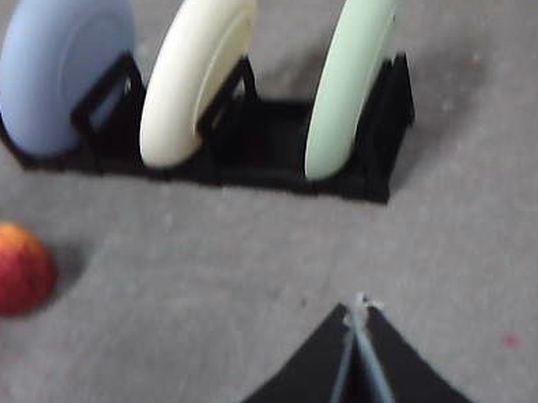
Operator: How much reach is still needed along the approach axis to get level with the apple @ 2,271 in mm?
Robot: approx. 310 mm
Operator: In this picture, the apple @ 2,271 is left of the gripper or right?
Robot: left
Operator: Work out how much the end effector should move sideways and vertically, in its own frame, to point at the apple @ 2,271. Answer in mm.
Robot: left by 278 mm; down by 154 mm
